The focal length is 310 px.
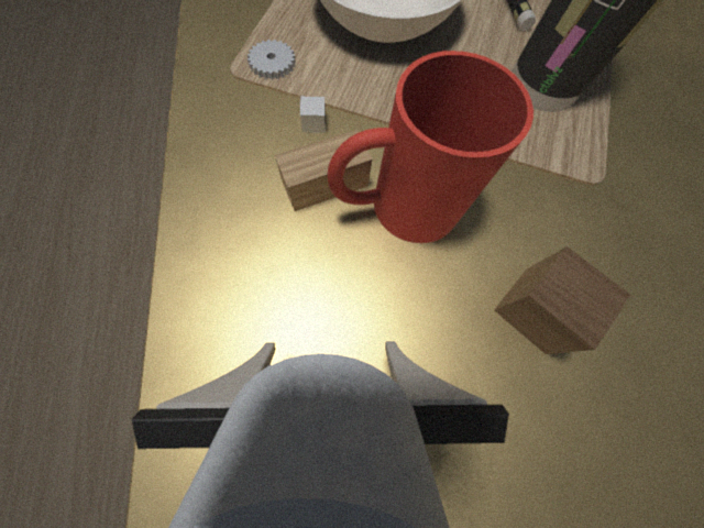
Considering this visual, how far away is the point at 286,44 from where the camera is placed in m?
0.289

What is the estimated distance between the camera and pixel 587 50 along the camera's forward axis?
0.760ft

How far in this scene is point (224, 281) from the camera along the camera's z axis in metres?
0.221

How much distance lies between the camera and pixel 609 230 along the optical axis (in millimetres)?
249

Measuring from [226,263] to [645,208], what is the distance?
1.118 ft

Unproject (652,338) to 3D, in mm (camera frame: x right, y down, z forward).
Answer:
(215, 53, 221)

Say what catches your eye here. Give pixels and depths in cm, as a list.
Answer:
- gear (272,59): 28.2 cm
- block (562,304): 18.0 cm
- mug (425,168): 16.0 cm

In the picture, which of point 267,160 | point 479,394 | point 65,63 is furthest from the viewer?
point 65,63

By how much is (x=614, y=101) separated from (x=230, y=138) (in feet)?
1.181

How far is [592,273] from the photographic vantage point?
0.188 meters

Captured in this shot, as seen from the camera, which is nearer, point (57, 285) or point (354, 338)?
point (354, 338)

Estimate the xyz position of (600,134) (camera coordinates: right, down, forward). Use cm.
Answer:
(22.3, -11.6, 27.9)

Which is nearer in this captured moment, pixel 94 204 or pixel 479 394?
pixel 479 394

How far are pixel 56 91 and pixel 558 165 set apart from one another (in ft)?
4.842

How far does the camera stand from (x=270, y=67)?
279 mm

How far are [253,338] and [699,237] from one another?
14.08 inches

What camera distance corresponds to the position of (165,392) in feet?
0.642

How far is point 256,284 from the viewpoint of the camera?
0.222m
